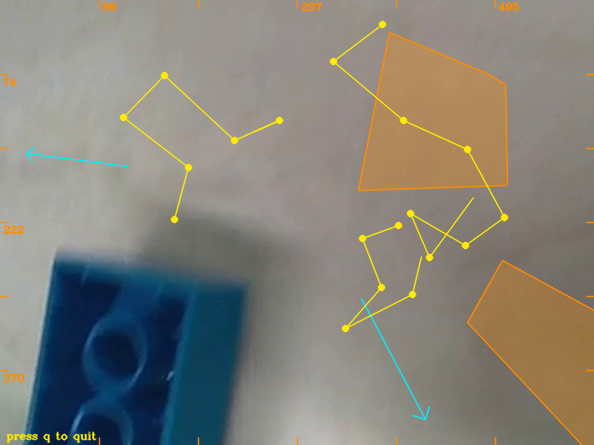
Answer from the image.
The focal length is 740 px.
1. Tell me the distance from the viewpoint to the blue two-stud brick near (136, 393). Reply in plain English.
Roughly 14.1 cm.
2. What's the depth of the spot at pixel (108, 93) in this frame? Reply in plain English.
Close to 17.1 cm.
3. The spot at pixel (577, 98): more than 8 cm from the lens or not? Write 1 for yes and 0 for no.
1
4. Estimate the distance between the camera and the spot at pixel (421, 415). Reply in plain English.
Roughly 13.8 cm from the viewpoint.
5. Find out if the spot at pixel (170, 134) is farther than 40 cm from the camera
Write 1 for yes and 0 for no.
0
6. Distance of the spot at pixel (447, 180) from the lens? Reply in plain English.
About 13.8 cm.
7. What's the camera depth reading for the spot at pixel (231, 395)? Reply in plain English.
Around 15.5 cm.
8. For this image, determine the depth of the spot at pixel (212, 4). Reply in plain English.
It's about 16.1 cm away.
